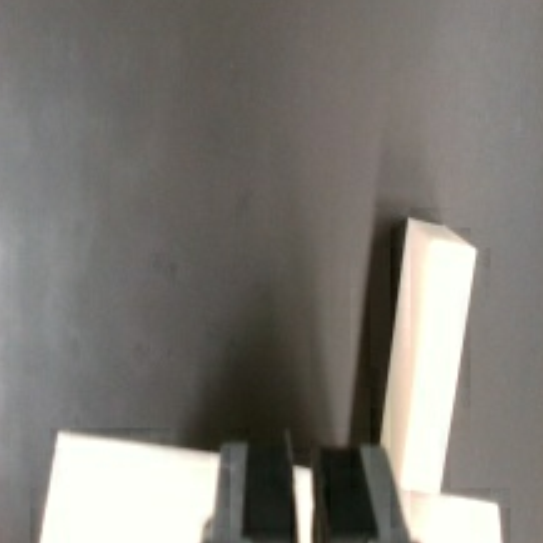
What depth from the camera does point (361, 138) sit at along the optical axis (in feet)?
0.654

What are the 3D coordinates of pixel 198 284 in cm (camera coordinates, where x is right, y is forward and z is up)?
(-3.8, 20.4, -0.4)

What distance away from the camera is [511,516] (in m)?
0.238

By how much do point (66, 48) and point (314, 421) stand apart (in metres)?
0.163

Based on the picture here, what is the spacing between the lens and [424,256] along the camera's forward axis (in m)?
0.186

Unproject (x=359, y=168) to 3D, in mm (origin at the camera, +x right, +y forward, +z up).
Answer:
(45, 201, 30)

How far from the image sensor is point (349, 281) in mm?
210

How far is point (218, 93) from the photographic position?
19.2 centimetres

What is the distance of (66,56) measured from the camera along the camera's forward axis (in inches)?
7.26

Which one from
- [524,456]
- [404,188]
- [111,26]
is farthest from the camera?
[524,456]

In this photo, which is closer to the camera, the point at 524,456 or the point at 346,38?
the point at 346,38

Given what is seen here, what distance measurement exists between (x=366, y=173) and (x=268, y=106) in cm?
5.4

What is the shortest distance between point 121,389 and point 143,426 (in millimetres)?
16

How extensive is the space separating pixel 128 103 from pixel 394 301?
0.147 m

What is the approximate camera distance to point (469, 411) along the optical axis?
0.226 meters

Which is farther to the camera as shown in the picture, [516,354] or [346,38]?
[516,354]

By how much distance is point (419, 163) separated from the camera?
7.99 inches

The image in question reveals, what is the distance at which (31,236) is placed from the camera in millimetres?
195

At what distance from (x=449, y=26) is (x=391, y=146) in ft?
0.138

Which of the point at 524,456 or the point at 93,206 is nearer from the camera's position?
the point at 93,206

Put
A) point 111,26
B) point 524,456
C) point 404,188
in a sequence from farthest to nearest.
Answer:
point 524,456, point 404,188, point 111,26

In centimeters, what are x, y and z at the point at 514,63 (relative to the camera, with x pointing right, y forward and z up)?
(12.3, 19.9, 5.9)

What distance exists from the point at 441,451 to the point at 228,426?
0.109 m
